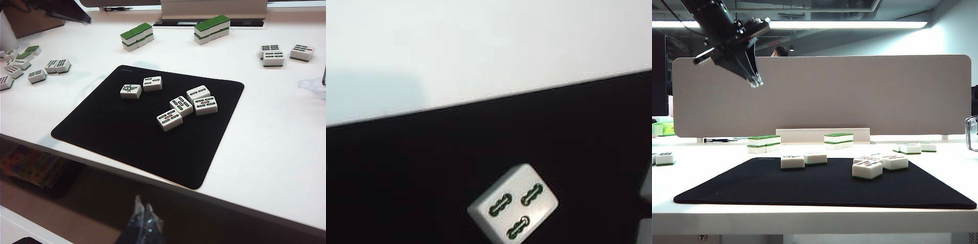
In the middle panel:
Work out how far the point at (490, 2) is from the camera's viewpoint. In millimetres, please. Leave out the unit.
333
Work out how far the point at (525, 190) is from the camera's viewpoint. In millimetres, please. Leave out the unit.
280
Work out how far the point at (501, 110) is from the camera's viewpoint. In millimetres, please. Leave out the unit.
311
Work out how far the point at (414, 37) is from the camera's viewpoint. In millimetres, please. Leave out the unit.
303
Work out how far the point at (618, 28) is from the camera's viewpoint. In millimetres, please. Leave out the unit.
373
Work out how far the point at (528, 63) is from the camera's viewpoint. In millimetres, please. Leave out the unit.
333
